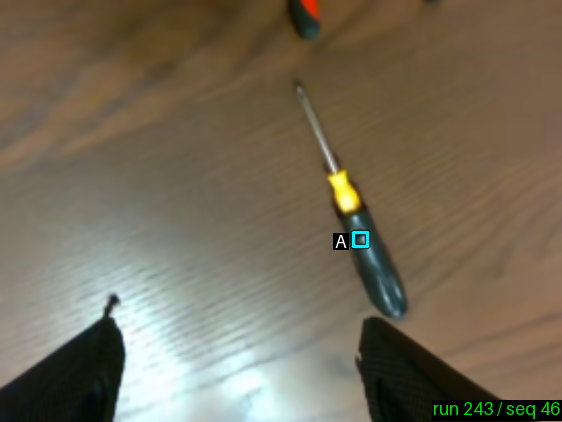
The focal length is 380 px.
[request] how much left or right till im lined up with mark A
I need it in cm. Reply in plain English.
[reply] That's 6.7 centimeters right.
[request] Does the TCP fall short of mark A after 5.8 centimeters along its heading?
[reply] Yes
